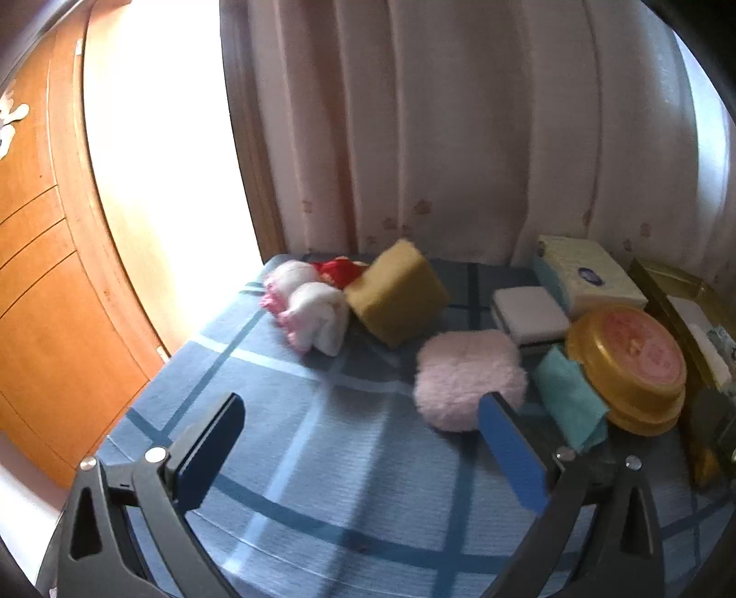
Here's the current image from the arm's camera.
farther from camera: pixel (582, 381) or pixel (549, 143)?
Pixel (549, 143).
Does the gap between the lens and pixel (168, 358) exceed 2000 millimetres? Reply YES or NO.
NO.
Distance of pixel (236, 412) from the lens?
About 96 millimetres.
